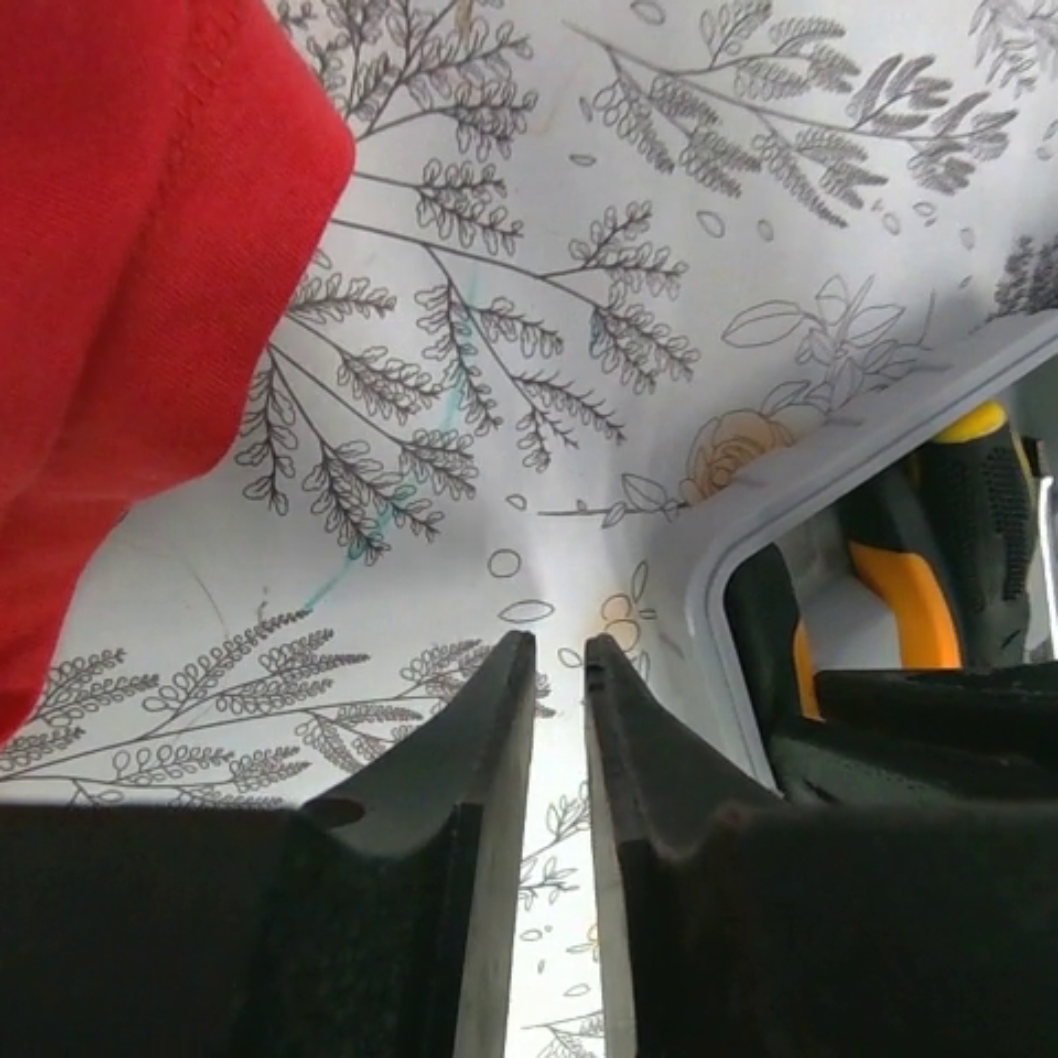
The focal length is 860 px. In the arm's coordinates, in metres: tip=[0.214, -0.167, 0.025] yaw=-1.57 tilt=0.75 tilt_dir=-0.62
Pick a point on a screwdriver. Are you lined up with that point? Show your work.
Screwdriver: pixel (975, 479)
Where the gripper would land if lowered straight down: (516, 617)
Gap right in the image ≈ 0.093 m
Gap up in the image ≈ 0.022 m
Image right, in the arm's axes = (cos(yaw), sin(yaw)) = (cos(-1.57), sin(-1.57)) = (0.001, -1.000)
Image up, in the arm's axes = (-sin(yaw), cos(yaw)) = (1.000, 0.001)
Move = gap right × image right + gap up × image up = 0.093 × (0.001, -1.000) + 0.022 × (1.000, 0.001) = (0.022, -0.093) m
Goal = tip + move = (0.214, -0.167) + (0.022, -0.093) = (0.236, -0.260) m
Length of the move = √(0.022² + (-0.093)²) = 0.096 m
Lined up (within 0.02 m)? 0.096 ≥ 0.02, so no
